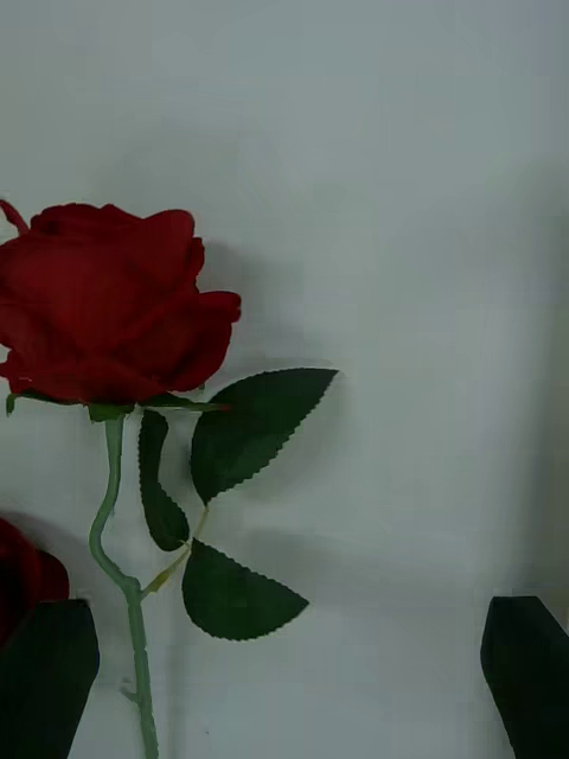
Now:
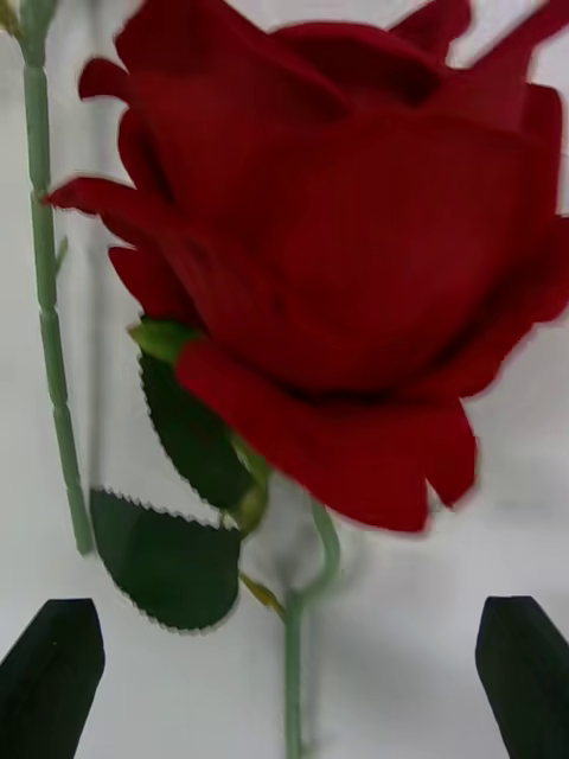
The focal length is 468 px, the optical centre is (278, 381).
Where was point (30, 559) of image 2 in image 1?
out of view
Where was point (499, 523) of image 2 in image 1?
[101, 686]
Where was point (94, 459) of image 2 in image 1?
out of view
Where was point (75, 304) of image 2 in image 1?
out of view
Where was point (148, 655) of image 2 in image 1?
out of view
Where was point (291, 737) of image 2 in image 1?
out of view
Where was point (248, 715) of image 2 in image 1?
out of view
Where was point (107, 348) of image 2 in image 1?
out of view
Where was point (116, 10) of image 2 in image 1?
out of view
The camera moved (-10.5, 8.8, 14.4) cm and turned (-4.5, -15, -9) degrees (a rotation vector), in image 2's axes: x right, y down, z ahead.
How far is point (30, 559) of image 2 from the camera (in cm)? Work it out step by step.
Same point in image 1: out of view, so can't triangulate
Depth ≈ 19.9 cm
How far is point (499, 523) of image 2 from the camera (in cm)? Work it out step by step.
Same point in image 1: (101, 686)
Lens distortion: small
With the camera's turn undone = (101, 686) rotated by (4.5, 15, 9) degrees = (198, 599)
Parallax in x = 198 - 499 = -301 px
Pixels from centre = 198 - 278 = -80 px
Depth = (focal length × move right - pixels from centre × move ahead) / parallax = (468 × (-10.5) - (-80) × 14.4) / (-301) = (-4914 - (-1152)) / (-301) = -3762 / (-301) = 12.5 cm
